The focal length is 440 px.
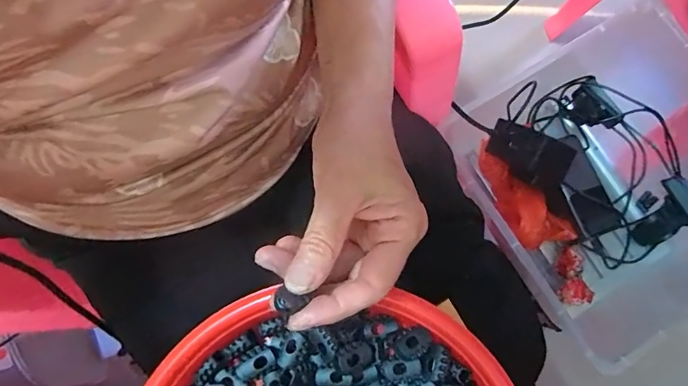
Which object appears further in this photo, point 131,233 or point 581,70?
point 581,70

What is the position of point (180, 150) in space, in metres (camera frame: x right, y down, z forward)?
(-0.103, -0.028, 0.300)

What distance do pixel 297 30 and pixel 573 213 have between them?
15.53 inches

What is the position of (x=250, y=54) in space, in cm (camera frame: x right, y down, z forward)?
(-5.8, -8.9, 29.5)

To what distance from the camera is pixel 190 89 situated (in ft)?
0.90

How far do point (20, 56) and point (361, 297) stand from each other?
0.598 feet

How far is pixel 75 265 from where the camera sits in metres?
0.43

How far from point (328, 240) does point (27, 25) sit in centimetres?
15.3

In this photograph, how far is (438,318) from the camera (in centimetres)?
26.0

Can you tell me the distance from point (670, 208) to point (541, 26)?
18.12 inches

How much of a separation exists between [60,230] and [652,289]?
64.1cm

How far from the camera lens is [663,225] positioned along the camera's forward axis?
0.53 metres

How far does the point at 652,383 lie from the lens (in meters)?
0.73

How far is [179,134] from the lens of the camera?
295 mm

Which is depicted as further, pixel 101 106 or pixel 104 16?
pixel 101 106

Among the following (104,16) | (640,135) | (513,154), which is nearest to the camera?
(104,16)

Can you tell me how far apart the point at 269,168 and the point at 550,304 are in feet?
0.96

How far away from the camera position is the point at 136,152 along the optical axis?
0.968ft

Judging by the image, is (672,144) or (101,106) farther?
(672,144)

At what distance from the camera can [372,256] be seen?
232mm

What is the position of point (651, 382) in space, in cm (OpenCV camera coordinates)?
(54.5, 33.6, 72.9)

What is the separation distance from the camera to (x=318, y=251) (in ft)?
0.74

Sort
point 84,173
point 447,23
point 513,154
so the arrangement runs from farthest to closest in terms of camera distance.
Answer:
1. point 513,154
2. point 447,23
3. point 84,173
